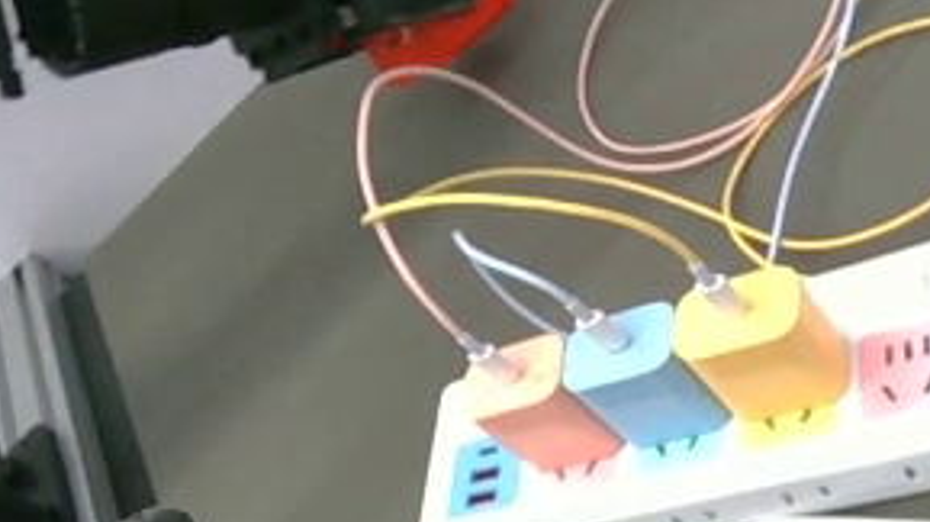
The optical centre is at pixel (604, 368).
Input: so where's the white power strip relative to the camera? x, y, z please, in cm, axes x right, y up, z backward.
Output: (8.2, -0.8, -40.1)
